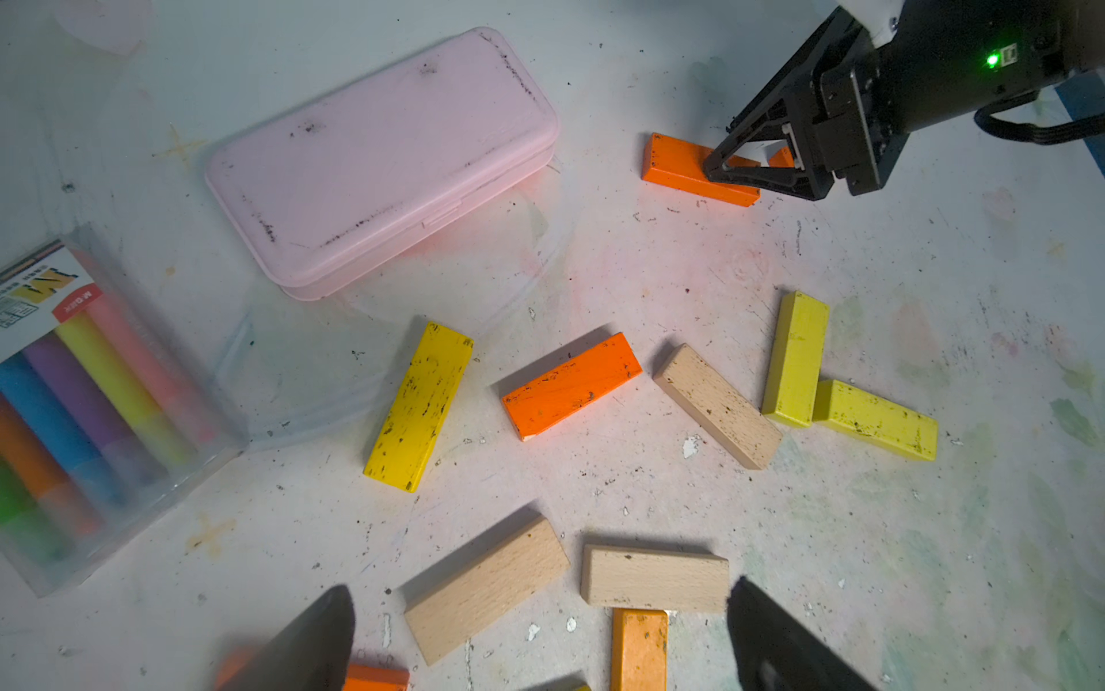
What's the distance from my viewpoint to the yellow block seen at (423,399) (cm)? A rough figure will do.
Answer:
22 cm
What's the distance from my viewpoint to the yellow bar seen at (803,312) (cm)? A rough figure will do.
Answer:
28 cm
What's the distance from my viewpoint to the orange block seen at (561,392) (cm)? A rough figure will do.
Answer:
24 cm
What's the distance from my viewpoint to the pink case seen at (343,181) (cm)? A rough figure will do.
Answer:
22 cm
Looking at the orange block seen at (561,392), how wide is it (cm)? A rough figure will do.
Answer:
3 cm
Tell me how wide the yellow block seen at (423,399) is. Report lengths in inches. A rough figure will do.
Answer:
1 in
